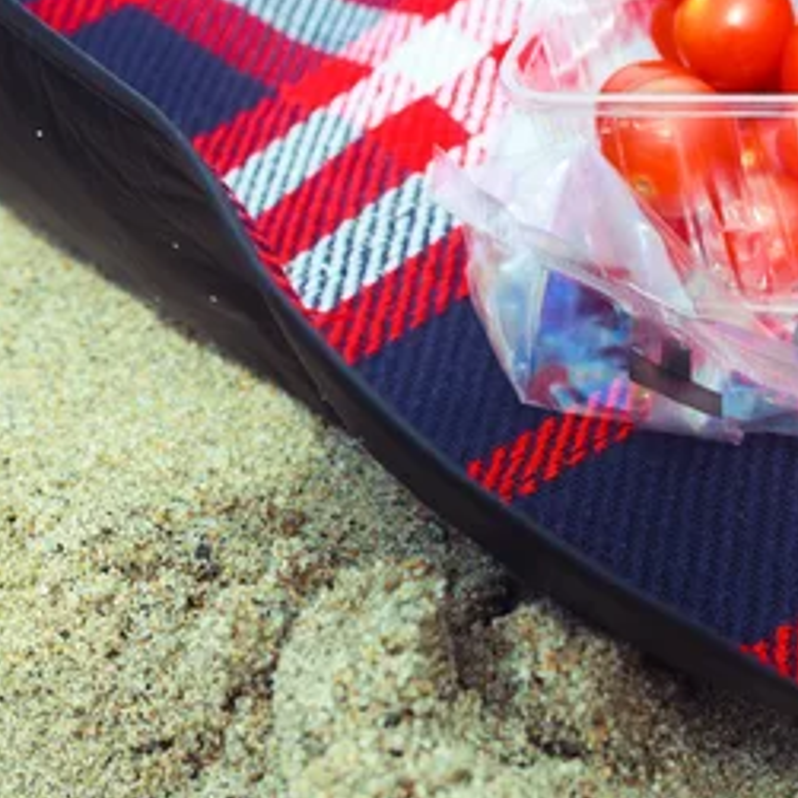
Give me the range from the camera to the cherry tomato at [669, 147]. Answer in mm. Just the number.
633
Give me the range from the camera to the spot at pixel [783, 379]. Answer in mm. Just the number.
639
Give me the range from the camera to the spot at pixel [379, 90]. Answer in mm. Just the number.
751
